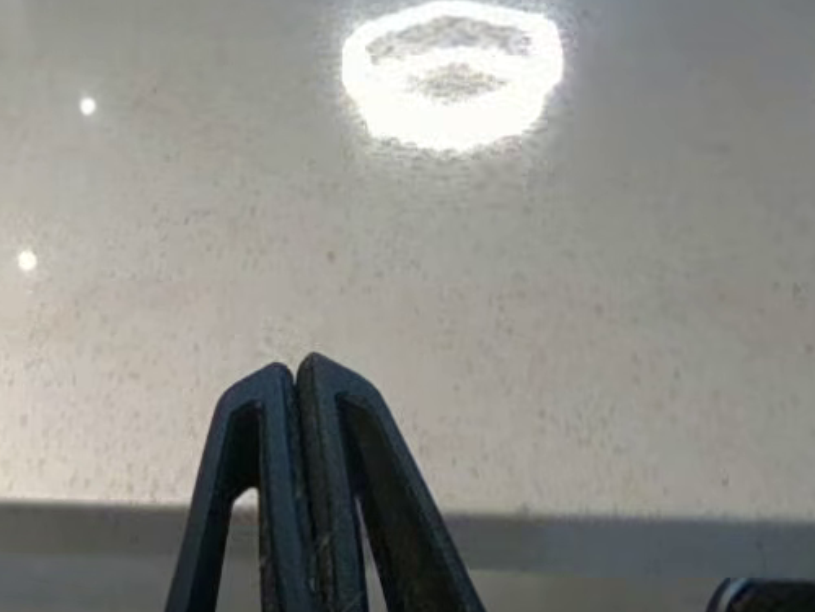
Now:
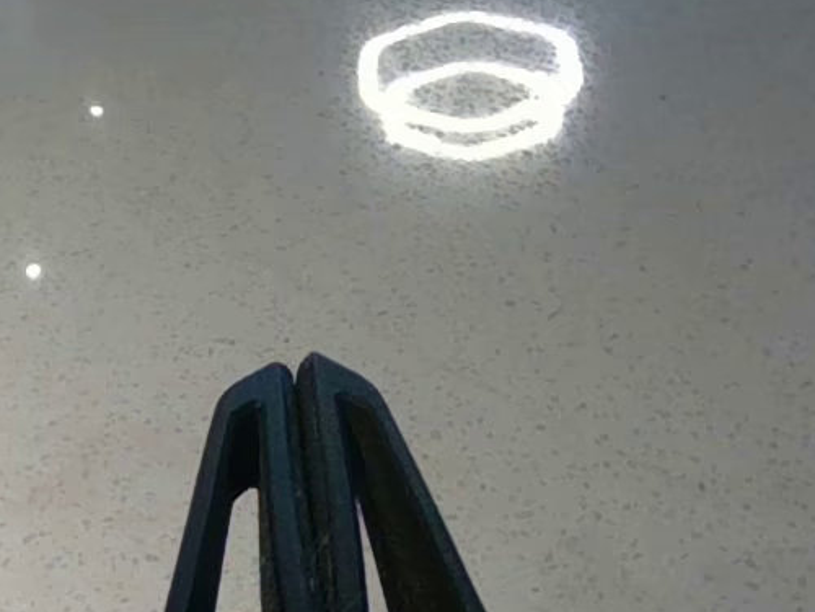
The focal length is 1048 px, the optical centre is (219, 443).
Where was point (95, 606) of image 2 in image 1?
[87, 411]
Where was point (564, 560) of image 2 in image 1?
[483, 367]
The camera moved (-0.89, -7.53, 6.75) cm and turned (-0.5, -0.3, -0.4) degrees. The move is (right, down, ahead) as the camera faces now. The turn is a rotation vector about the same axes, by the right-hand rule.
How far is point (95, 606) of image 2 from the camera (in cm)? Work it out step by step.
In image 1: (87, 411)
Lens distortion: small
With the camera's turn undone = (87, 411) rotated by (0.5, 0.3, 0.4) degrees = (93, 401)
Shift in y = 401 − 606 = -205 px
Pixels from centre = 401 − 443 = -42 px
Depth = (focal length × move down − pixels from centre × move ahead) ÷ shift = (1048 × (-7.53) − (-42) × 6.75) ÷ (-205) = (-7891.44 − (-283.5)) ÷ (-205) = -7607.94 ÷ (-205) = 37.1 cm
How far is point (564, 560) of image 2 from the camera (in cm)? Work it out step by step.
In image 1: (483, 367)
Lens distortion: small
With the camera's turn undone = (483, 367) rotated by (0.5, 0.3, 0.4) degrees = (490, 360)
Shift in y = 360 − 560 = -200 px
Pixels from centre = 360 − 443 = -83 px
Depth = (focal length × move down − pixels from centre × move ahead) ÷ shift = (1048 × (-7.53) − (-83) × 6.75) ÷ (-200) = (-7891.44 − (-560.25)) ÷ (-200) = -7331.19 ÷ (-200) = 36.7 cm
